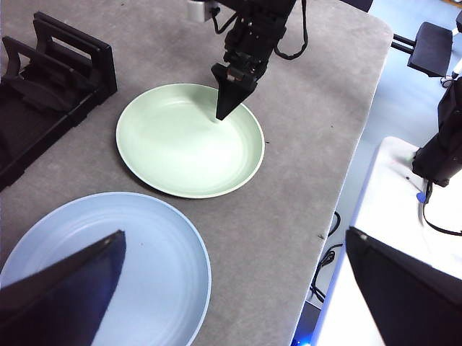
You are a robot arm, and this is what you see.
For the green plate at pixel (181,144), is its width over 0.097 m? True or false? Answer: True.
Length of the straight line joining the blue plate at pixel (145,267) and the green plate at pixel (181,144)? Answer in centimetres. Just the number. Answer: 37.6
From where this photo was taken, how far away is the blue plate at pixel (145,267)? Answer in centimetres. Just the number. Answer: 9.6
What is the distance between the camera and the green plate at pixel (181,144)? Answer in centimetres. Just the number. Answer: 46.3
